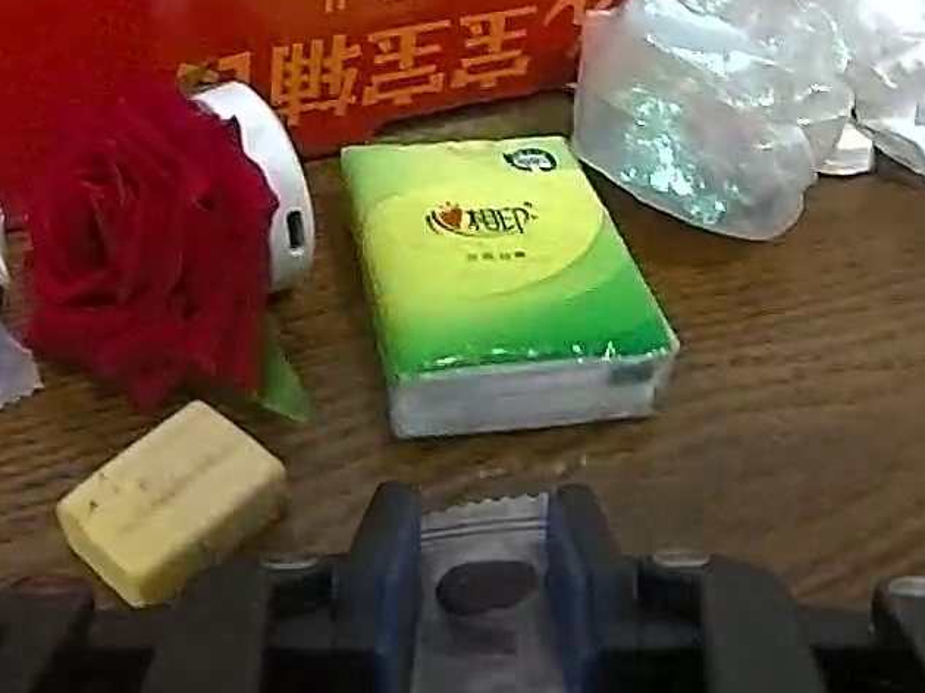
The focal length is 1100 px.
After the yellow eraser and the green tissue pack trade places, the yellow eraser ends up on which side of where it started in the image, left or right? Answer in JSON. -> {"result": "right"}
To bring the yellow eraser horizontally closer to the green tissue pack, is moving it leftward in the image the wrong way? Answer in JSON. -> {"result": "yes"}
